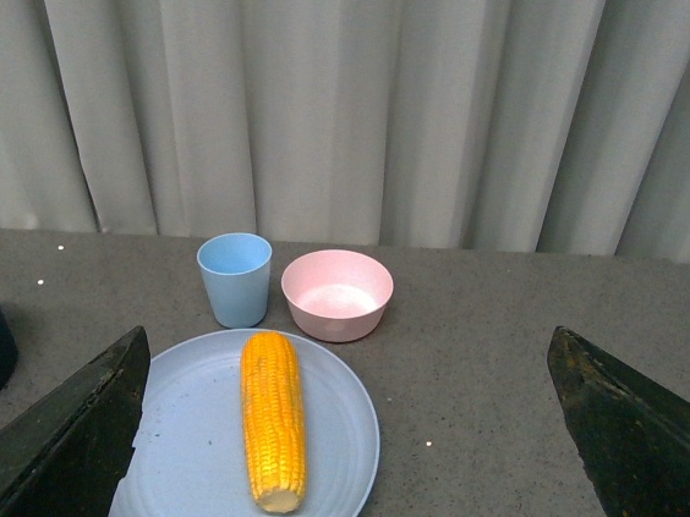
finger-to-corn gap - 30 cm
the plate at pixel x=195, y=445 lateral offset from jaws - 10 cm left
EE vertical move in image to aim at the plate - down
forward distance from fingertips along the tool axis to the plate - 18 cm
